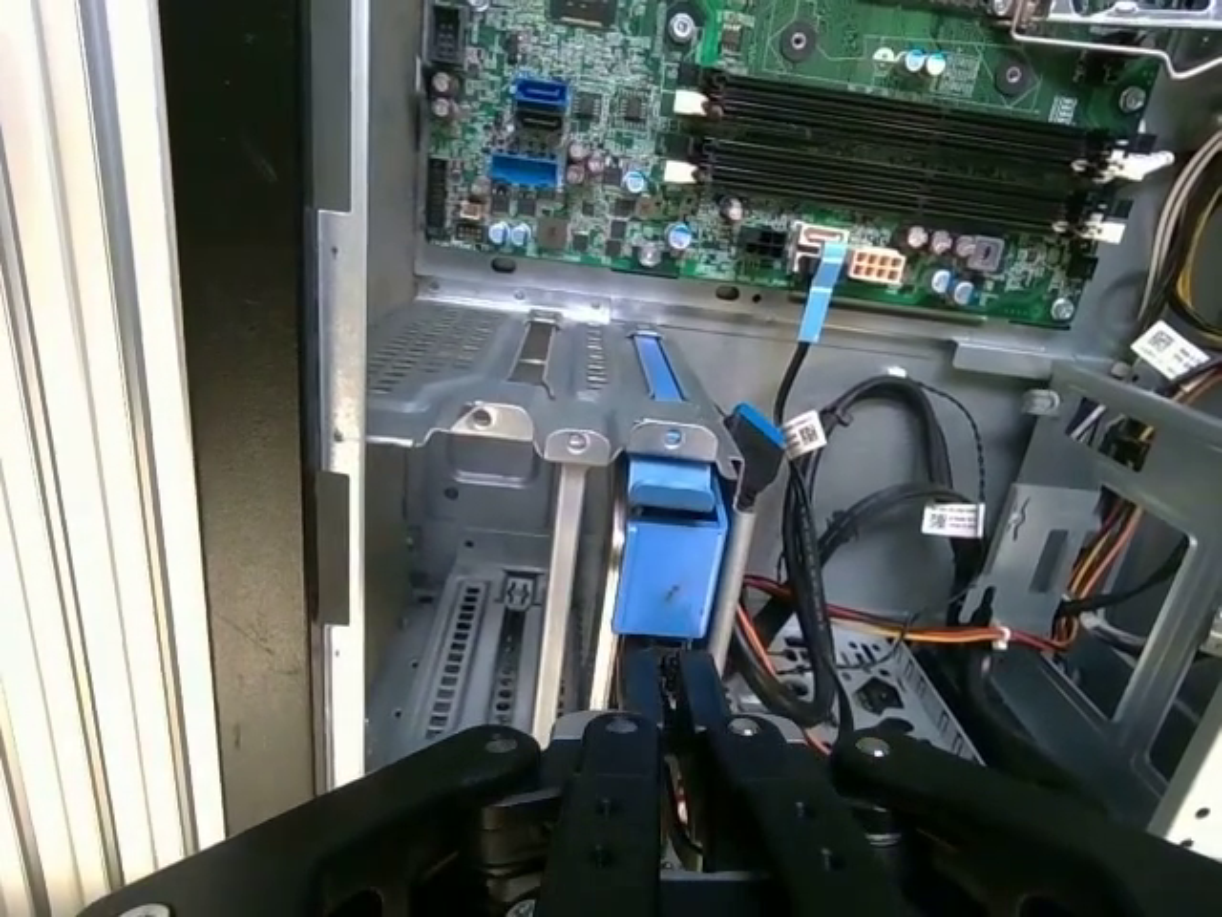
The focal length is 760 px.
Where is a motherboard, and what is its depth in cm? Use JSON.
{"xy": [680, 138], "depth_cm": 25.3}
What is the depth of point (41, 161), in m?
0.11
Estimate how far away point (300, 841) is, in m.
0.08
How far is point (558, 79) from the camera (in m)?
0.25
